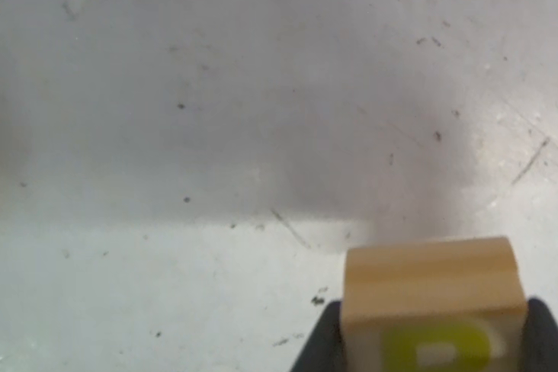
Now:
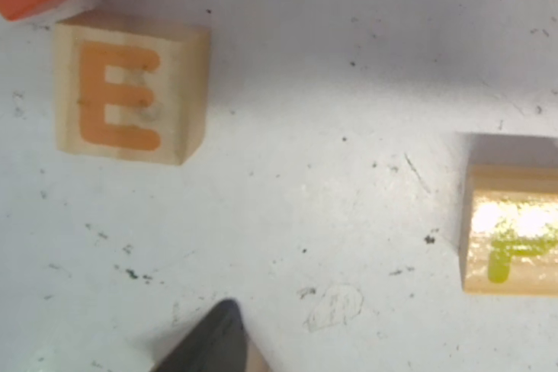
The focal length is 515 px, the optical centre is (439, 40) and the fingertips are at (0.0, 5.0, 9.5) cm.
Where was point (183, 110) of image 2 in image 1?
out of view
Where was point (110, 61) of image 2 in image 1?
out of view
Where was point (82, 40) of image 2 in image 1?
out of view
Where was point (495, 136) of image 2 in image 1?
[386, 173]
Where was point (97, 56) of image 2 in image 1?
out of view
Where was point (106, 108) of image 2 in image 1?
out of view
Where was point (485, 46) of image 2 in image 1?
[358, 65]
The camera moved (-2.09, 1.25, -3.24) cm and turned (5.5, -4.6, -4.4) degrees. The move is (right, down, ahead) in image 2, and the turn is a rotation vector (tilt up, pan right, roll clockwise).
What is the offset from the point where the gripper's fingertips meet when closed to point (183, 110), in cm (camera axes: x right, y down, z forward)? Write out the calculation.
Same point in image 1: out of view, so can't triangulate
Estimated depth ≈ 12.3 cm
Right of the camera = (x - centre x) · depth / focal length = (183 - 439) · 12.3 / 515 = -6.1 cm
Down from the camera = (y - centre y) · depth / focal length = (110 - 40) · 12.3 / 515 = 1.7 cm
Offset = (right, down, depth) - fingertips = (-6.1, 1.7, 12.3) - (0.0, 5.0, 9.5) = (-6.1, -3.3, 2.8) cm
Between the fingers? no
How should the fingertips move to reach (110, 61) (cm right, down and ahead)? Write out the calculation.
Same point in image 1: out of view, so can't triangulate
Estimated depth ≈ 11.8 cm
Right of the camera = (x - centre x) · depth / focal length = (110 - 439) · 11.8 / 515 = -7.5 cm
Down from the camera = (y - centre y) · depth / focal length = (61 - 40) · 11.8 / 515 = 0.5 cm
Offset = (right, down, depth) - fingertips = (-7.5, 0.5, 11.8) - (0.0, 5.0, 9.5) = (-7.5, -4.5, 2.3) cm
Between the fingers? no
